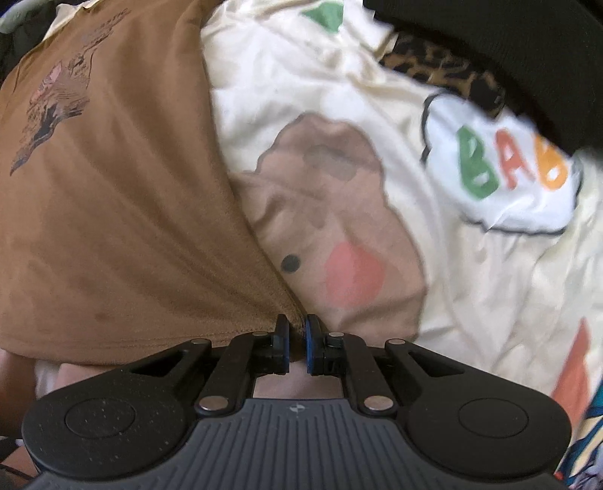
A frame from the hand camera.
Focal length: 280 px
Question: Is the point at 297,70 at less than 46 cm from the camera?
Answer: Yes.

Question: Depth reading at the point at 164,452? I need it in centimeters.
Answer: 3.7

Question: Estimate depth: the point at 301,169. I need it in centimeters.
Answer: 17.7

